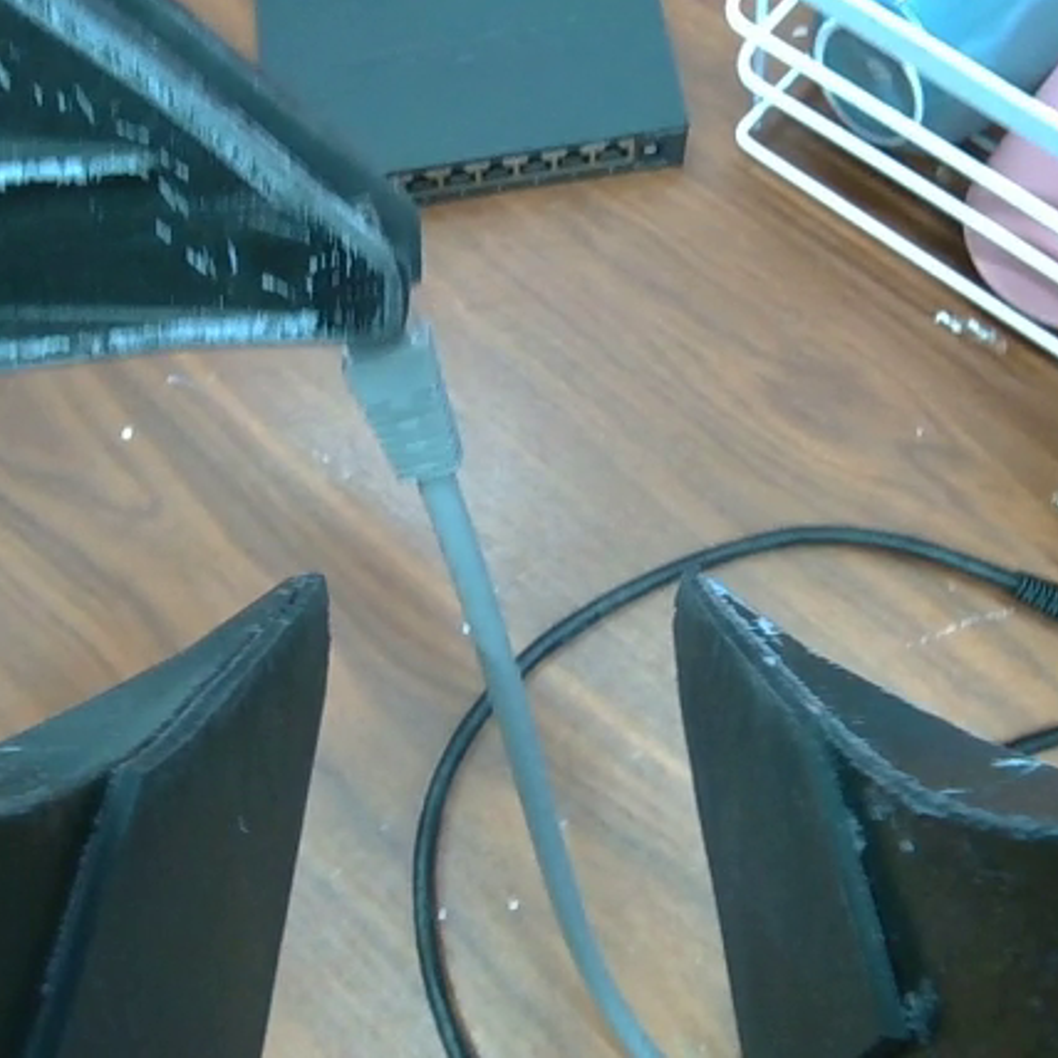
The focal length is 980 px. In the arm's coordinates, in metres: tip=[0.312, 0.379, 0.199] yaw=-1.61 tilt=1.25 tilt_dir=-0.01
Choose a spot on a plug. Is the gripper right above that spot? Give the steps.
Plug: pixel (410, 405)
Where the gripper would land: (547, 733)
Offset right in the picture ≈ -0.012 m
Offset up in the picture ≈ 0.027 m
Picture right, in the arm's axes = (cos(yaw), sin(yaw)) = (cos(-1.61), sin(-1.61)) = (-0.039, -0.999)
Picture up, in the arm's axes = (-sin(yaw), cos(yaw)) = (0.999, -0.039)
Move = offset right × picture right + offset up × picture up = -0.012 × (-0.039, -0.999) + 0.027 × (0.999, -0.039) = (0.027, 0.011) m
New position = tip + move = (0.312, 0.379) + (0.027, 0.011) = (0.339, 0.390) m
Distance to move = √(0.027² + 0.011²) = 0.029 m
Lined up (within 0.02 m)? 0.029 ≥ 0.02, so no
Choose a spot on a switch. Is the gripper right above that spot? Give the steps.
Switch: pixel (476, 48)
Where the gripper would land: (547, 733)
Offset right in the picture ≈ -0.021 m
Offset up in the picture ≈ 0.250 m
Picture right, in the arm's axes = (cos(yaw), sin(yaw)) = (cos(-1.61), sin(-1.61)) = (-0.039, -0.999)
Picture up, in the arm's axes = (-sin(yaw), cos(yaw)) = (0.999, -0.039)
Move = offset right × picture right + offset up × picture up = -0.021 × (-0.039, -0.999) + 0.250 × (0.999, -0.039) = (0.251, 0.011) m
New position = tip + move = (0.312, 0.379) + (0.251, 0.011) = (0.563, 0.390) m
Distance to move = √(0.251² + 0.011²) = 0.251 m
Lined up (within 0.02 m)? 0.251 ≥ 0.02, so no
